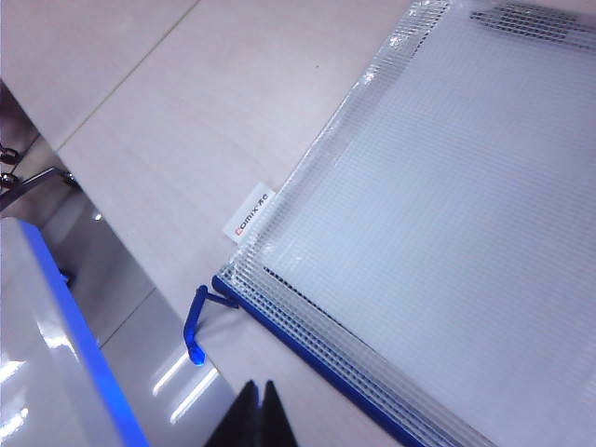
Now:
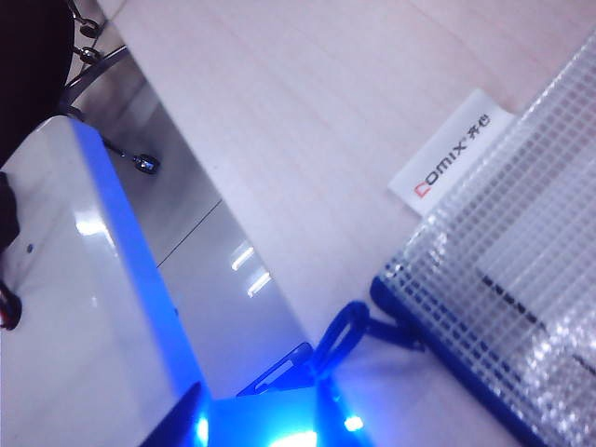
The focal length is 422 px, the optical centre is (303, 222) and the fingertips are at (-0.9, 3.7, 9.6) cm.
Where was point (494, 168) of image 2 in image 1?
[268, 217]
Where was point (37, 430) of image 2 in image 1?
out of view
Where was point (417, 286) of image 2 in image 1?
[236, 278]
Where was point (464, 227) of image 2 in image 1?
[257, 247]
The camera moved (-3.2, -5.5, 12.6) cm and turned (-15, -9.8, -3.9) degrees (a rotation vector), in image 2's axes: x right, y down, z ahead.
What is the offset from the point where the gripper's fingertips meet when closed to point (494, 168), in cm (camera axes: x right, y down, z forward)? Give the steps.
Same point in image 1: (268, 217)
Lens distortion: small
Without the rotation = (268, 217) rotated by (15, 9.8, 3.9) degrees = (345, 103)
Parallax in x = 345 − 494 = -149 px
Pixels from centre = 345 − 303 = 42 px
Depth = (focal length × move right − pixels from centre × move ahead) / parallax = (422 × (-3.2) − 42 × 12.6) / (-149) = (-1350.4 − 529.2) / (-149) = -1879.6 / (-149) = 12.6 cm
Right of the camera = (x − centre x) × depth / focal length = (494 − 303) × 12.6 / 422 = 5.7 cm
Down from the camera = (y − centre y) × depth / focal length = (168 − 222) × 12.6 / 422 = -1.6 cm
From the fingertips = (right, down, depth) − fingertips = (5.7, -1.6, 12.6) − (-0.9, 3.7, 9.6) = (6.6, -5.3, 3.0) cm
Would the fingertips close on that exact spot? no
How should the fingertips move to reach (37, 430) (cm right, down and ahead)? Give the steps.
Same point in image 1: out of view, so can't triangulate
Depth by eye ≈ 22.4 cm
Right of the camera = (x − centre x) × depth / focal length = (37 − 303) × 22.4 / 422 = -14.1 cm
Down from the camera = (y − centre y) × depth / focal length = (430 − 222) × 22.4 / 422 = 11.0 cm
From the fingertips = (right, down, depth) − fingertips = (-14.1, 11.0, 22.4) − (-0.9, 3.7, 9.6) = (-13.2, 7.3, 12.8) cm
Would the fingertips close on that exact spot? no
